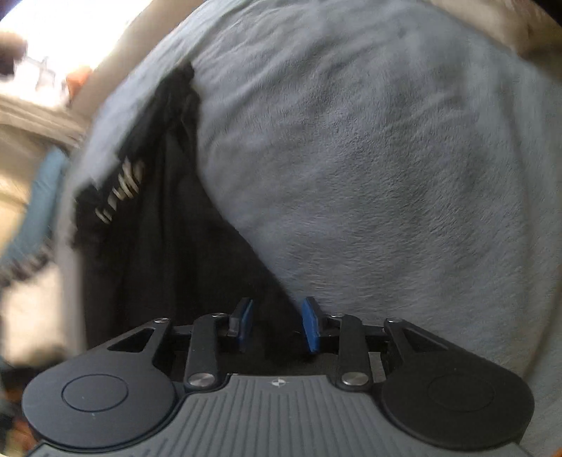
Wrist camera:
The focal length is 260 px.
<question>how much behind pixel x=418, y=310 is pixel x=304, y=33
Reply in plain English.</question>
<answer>The extra depth of pixel x=304, y=33 over pixel x=418, y=310 is 0.106 m.</answer>
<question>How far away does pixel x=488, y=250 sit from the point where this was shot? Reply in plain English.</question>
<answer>The estimated depth of pixel x=488, y=250 from the camera is 0.107 m.</answer>
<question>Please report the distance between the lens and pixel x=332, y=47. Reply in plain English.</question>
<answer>The estimated depth of pixel x=332, y=47 from the camera is 0.201 m.</answer>
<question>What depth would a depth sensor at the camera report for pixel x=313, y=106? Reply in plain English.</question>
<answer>Measured from the camera, pixel x=313, y=106 is 0.195 m away.</answer>
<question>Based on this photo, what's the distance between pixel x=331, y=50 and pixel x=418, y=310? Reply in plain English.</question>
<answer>In the real scene, pixel x=331, y=50 and pixel x=418, y=310 are separated by 0.235 m, point to point.</answer>
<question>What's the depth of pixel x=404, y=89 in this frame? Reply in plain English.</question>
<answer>Seen from the camera, pixel x=404, y=89 lies at a depth of 0.153 m.</answer>
